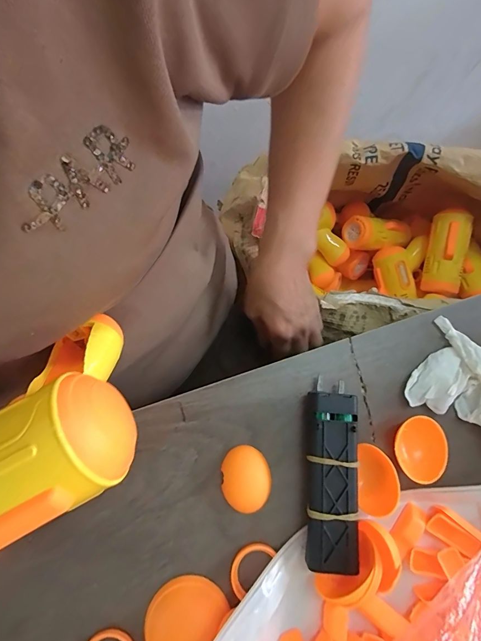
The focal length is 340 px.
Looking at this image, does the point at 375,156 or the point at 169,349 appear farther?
the point at 375,156

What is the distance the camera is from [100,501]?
0.23m

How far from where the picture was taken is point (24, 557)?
224 millimetres

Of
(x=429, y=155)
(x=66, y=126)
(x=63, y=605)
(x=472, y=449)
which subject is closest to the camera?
(x=66, y=126)

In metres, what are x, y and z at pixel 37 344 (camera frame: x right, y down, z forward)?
(-0.111, 0.013, 0.185)

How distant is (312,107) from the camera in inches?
10.38

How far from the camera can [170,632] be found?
0.21 meters

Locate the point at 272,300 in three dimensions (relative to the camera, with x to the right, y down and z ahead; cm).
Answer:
(3.0, -1.9, 31.6)

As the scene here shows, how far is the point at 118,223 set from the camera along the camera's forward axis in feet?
0.54

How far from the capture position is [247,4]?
0.15m

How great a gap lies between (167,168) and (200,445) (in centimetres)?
18.5

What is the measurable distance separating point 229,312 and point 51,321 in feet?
0.73

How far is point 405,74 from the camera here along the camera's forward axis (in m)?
0.67

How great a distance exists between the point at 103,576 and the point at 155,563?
36mm

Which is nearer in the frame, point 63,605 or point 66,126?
point 66,126

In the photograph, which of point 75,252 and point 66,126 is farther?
point 75,252

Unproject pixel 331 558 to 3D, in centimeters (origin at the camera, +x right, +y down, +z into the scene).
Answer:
(5.7, 14.9, 21.1)

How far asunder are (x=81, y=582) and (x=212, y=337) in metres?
0.22

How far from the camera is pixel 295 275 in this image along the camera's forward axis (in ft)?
1.02

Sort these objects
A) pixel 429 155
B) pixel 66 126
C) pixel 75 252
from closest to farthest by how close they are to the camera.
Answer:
pixel 66 126 < pixel 75 252 < pixel 429 155

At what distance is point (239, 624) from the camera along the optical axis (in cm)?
19.5

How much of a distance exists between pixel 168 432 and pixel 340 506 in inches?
4.95
